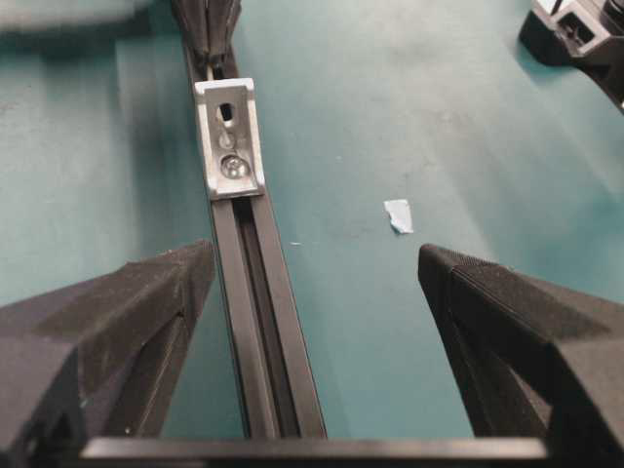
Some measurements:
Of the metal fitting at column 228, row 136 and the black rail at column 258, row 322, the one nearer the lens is the black rail.
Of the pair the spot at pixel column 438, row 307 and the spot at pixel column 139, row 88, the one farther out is the spot at pixel column 139, row 88.
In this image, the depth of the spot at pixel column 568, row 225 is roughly 26.4 cm.
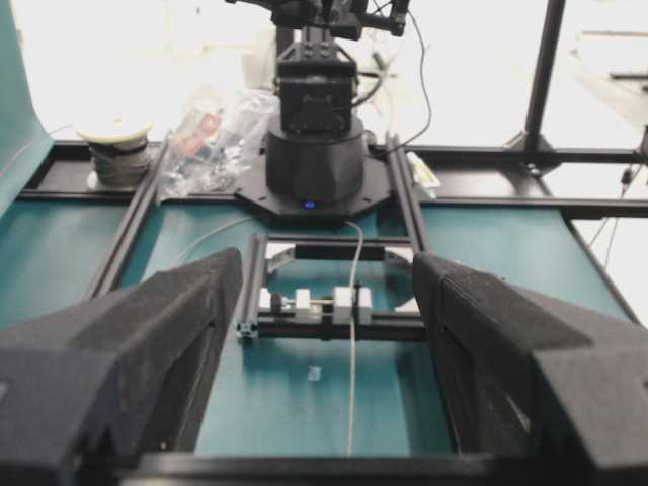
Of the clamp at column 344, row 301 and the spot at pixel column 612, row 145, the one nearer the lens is the clamp at column 344, row 301.
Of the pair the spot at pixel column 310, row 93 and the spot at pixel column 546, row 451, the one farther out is the spot at pixel column 310, row 93.
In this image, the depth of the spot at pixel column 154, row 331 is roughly 11.2 cm.
